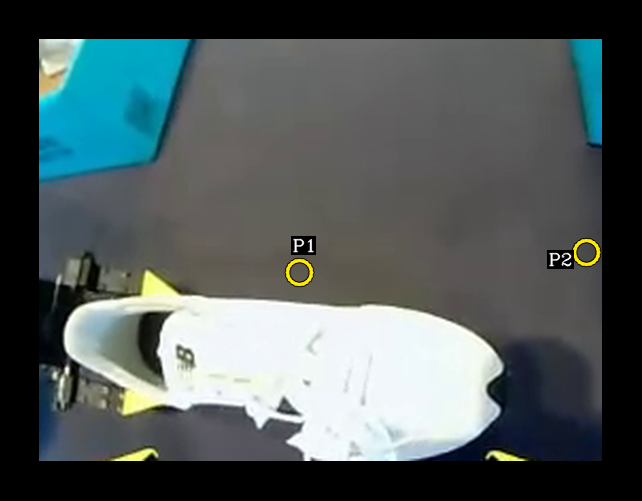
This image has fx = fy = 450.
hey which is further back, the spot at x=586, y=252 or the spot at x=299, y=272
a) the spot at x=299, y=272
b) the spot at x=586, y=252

a)

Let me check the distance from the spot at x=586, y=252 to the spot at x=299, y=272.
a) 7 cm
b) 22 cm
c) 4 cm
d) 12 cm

b)

